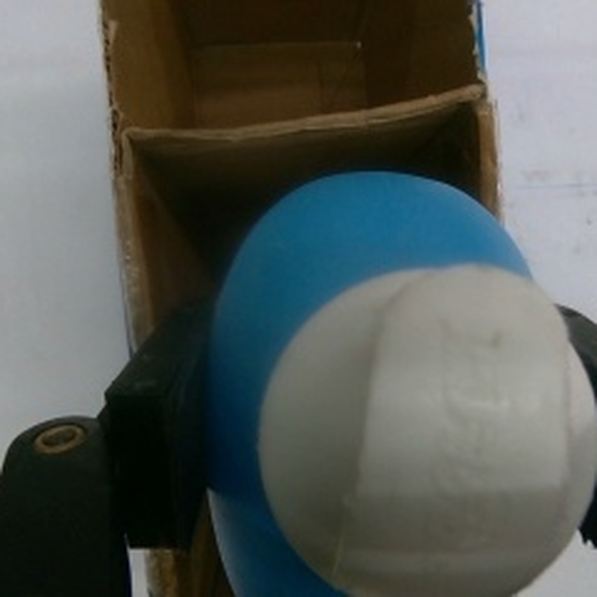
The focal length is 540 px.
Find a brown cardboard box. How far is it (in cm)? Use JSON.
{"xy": [277, 93], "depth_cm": 30.2}
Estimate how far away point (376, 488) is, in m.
0.057
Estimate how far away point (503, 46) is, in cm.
31.1
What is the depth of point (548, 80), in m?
0.313
